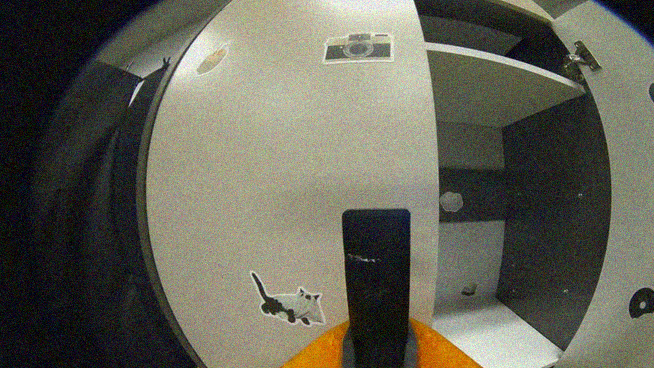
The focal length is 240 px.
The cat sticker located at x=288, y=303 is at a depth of 13.7 centimetres.
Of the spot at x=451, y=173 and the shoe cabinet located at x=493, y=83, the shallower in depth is the shoe cabinet located at x=493, y=83.
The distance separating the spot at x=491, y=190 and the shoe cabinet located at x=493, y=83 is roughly 25.4 centimetres.
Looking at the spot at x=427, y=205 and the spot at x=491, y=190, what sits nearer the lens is the spot at x=427, y=205.
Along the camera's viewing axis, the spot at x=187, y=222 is 15.9 centimetres out.
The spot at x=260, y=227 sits 14.4 centimetres from the camera.
